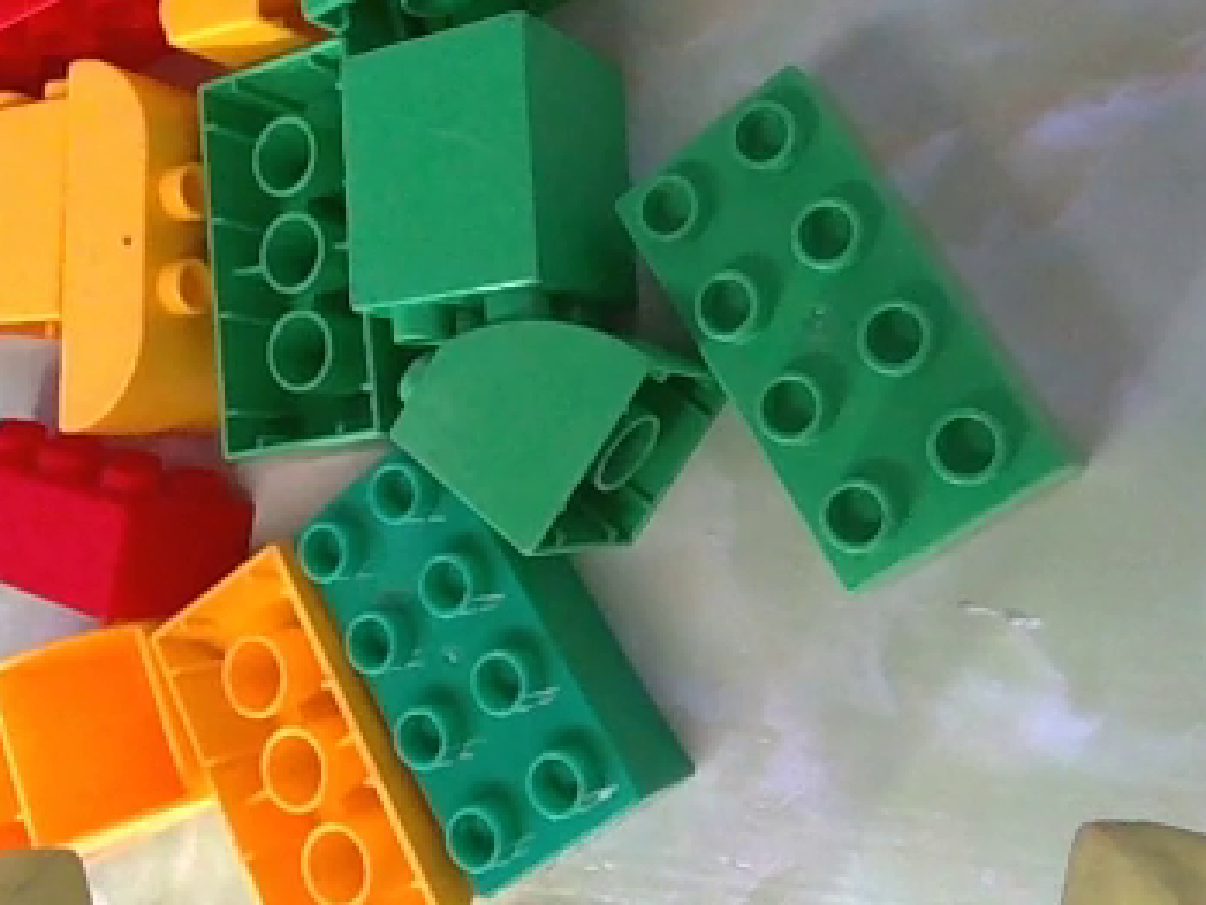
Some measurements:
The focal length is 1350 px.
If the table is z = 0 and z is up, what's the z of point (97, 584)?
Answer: It's 3.1 cm up.
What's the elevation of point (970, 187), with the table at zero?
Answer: Its height is 0.0 cm.
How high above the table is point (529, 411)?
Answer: It's 3.1 cm up.
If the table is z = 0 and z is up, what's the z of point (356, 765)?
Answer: It's 1.7 cm up.
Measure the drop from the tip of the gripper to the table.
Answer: The tips are 10.4 cm up.
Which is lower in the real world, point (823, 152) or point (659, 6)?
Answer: It's point (659, 6).
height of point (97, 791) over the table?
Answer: Its height is 3.4 cm.
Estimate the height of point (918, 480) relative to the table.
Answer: It's 2.0 cm up.
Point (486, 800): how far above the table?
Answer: It's 2.1 cm up.
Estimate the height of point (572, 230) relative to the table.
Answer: Its height is 2.1 cm.
